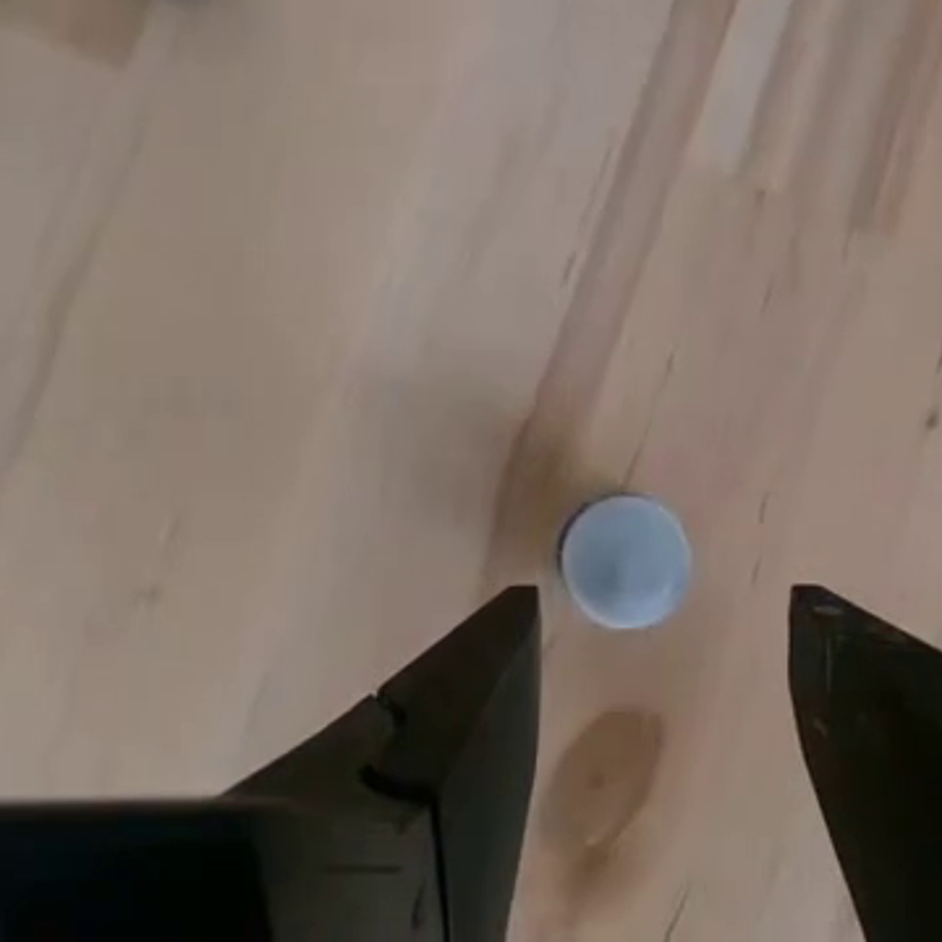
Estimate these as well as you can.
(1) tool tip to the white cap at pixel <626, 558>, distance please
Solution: I'd put it at 0.8 in.
